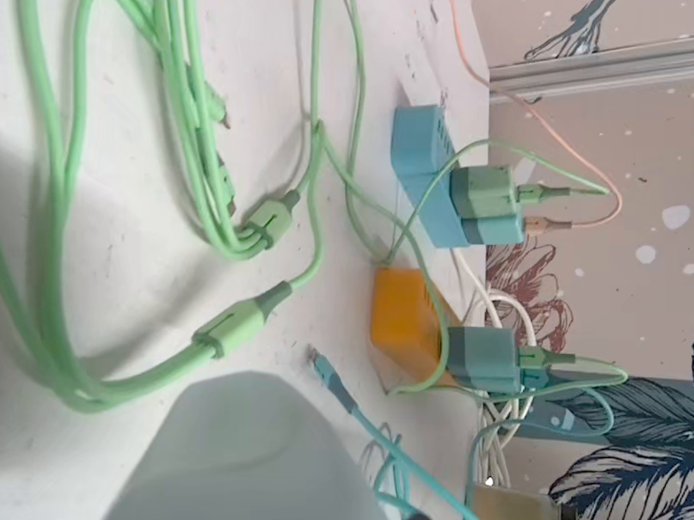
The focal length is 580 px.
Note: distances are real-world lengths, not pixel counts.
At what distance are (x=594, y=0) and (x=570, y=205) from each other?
26.8cm

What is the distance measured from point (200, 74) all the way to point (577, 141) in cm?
82.8

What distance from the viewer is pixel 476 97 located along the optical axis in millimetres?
791

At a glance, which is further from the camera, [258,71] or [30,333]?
[258,71]

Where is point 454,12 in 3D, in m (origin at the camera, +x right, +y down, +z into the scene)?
(0.119, -0.266, 0.662)

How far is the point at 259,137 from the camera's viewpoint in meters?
0.249

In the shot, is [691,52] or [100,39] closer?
[100,39]

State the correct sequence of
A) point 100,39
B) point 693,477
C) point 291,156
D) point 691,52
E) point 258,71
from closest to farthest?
1. point 100,39
2. point 258,71
3. point 291,156
4. point 693,477
5. point 691,52

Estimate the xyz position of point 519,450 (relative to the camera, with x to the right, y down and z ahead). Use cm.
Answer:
(22.2, 23.3, 82.8)

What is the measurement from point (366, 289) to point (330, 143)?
3.89 inches

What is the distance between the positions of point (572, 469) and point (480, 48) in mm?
538

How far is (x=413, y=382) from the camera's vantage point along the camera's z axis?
46.4cm

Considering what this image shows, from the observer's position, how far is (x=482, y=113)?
824mm

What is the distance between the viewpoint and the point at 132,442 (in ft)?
0.580

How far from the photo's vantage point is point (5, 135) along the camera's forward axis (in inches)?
5.18

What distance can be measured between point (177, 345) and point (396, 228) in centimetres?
27.3

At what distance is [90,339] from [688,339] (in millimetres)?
802

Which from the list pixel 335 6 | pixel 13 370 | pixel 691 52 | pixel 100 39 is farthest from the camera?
pixel 691 52

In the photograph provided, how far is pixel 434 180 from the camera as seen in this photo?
0.441 m

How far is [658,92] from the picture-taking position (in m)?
0.891

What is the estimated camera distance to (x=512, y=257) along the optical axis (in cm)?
90.4

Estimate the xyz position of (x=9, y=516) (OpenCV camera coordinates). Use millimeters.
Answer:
(-82, 58, 137)
